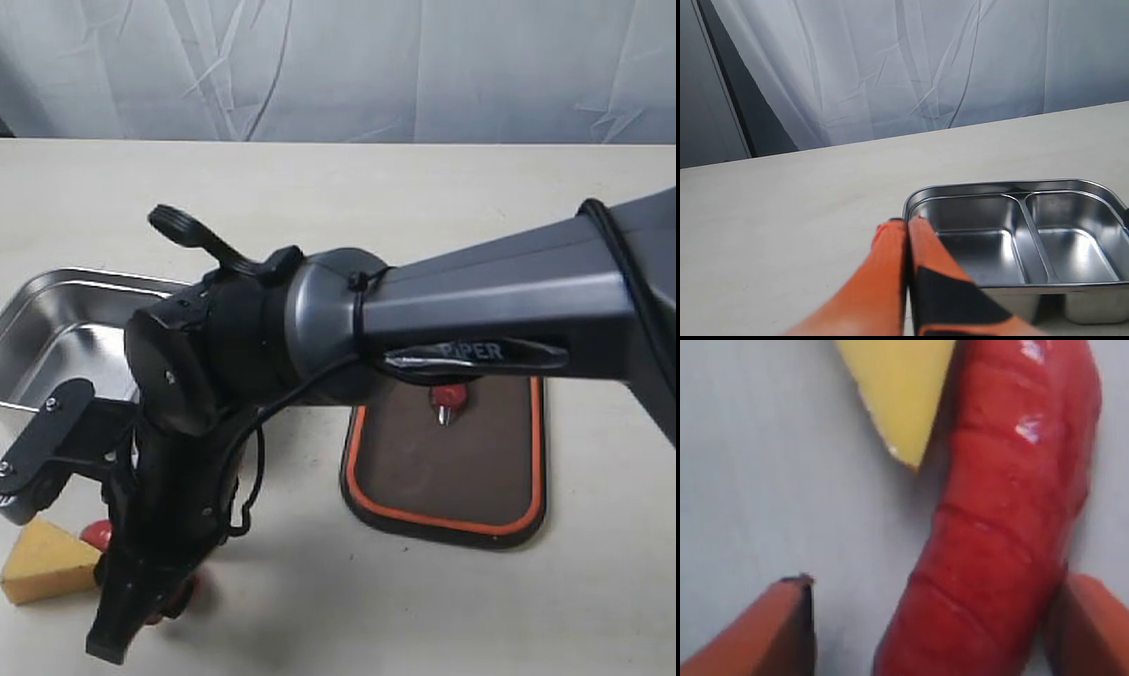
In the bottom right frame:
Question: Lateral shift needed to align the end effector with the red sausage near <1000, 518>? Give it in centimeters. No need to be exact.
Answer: Right by 1 centimeter

